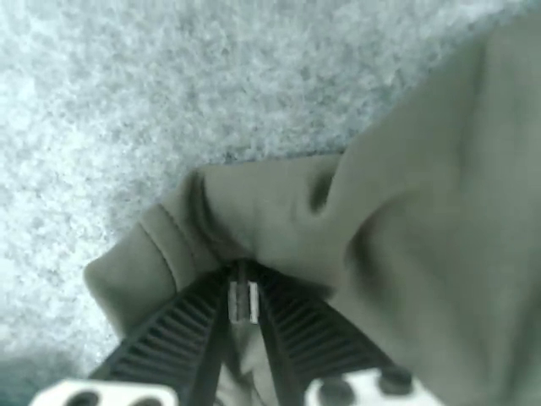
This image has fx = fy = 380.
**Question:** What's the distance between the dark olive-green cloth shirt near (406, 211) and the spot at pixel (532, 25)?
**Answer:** ~0.055 meters

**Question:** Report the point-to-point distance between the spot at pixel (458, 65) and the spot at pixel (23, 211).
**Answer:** ~0.127 meters

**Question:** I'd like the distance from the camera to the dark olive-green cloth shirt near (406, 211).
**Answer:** ~0.107 meters

